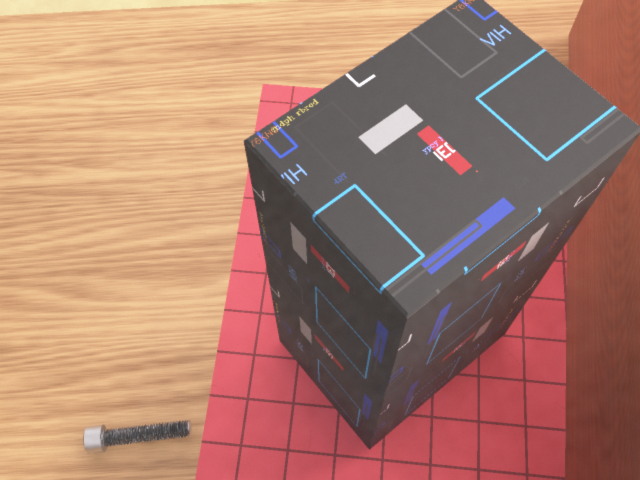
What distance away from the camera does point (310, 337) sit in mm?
284

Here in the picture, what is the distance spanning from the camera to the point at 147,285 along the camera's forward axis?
0.366 m

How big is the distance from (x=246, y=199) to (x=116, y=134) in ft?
0.287

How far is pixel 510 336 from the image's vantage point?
35.2 centimetres

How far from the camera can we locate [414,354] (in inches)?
8.63

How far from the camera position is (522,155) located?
0.194 meters

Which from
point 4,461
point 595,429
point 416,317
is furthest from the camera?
point 4,461

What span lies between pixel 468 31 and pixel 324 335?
0.116 meters

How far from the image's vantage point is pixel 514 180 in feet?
0.625

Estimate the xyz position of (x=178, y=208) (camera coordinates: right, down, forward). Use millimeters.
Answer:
(-76, -17, 386)

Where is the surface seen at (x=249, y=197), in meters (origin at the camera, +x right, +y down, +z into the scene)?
(-0.038, -0.023, 0.388)

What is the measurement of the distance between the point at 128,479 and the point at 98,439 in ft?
0.076

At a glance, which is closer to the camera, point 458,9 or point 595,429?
point 458,9

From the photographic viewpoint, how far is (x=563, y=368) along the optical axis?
345mm

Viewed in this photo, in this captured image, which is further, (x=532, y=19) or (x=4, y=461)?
(x=532, y=19)

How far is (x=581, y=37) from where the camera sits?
0.405m

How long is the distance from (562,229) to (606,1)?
0.188 meters
